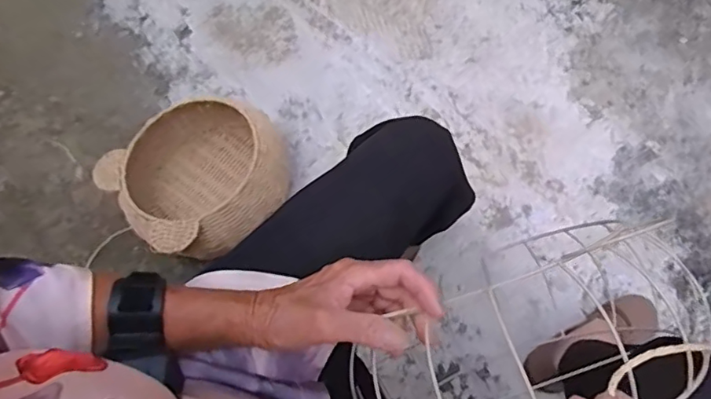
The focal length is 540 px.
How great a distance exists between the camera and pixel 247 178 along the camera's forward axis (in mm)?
937

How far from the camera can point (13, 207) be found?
1.112 m

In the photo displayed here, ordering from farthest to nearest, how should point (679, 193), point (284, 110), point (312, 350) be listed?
point (284, 110), point (679, 193), point (312, 350)

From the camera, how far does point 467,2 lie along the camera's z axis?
1.309 m

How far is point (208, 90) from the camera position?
1.213m

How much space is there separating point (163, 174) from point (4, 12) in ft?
2.238

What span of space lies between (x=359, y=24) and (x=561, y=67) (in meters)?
0.473

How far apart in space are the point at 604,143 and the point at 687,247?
0.815ft

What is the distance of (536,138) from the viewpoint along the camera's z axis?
1097 millimetres

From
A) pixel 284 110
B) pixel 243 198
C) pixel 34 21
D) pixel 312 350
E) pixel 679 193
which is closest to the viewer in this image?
pixel 312 350

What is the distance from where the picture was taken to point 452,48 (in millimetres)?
1237

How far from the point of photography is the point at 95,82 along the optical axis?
1.308m

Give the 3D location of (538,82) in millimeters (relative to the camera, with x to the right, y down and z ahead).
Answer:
(397, -255, 1173)

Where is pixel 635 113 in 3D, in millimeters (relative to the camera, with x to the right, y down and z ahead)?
(577, -177, 1111)

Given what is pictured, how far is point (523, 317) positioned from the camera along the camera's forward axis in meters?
0.902

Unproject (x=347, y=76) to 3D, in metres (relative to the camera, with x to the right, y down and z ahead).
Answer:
(-0.017, -0.274, 1.211)

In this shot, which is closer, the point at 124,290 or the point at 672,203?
the point at 124,290

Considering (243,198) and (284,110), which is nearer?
(243,198)

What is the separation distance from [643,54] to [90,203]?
1.217 meters

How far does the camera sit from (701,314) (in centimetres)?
91.2

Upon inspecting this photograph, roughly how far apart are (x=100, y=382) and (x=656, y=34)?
1345mm

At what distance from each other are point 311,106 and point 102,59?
0.560 m

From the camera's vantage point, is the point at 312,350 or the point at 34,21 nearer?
the point at 312,350
